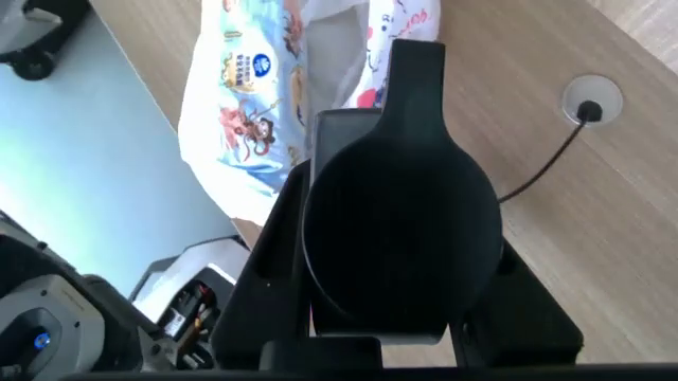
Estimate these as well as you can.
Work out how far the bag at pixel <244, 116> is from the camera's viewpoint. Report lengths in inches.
approx. 12.2in
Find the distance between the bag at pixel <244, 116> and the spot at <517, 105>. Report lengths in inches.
approx. 11.6in
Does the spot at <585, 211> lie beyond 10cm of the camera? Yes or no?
yes
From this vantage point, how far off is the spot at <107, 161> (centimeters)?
approx. 130.4cm
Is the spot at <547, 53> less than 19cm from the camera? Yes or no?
no
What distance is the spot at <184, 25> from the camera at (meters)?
approx. 0.481m
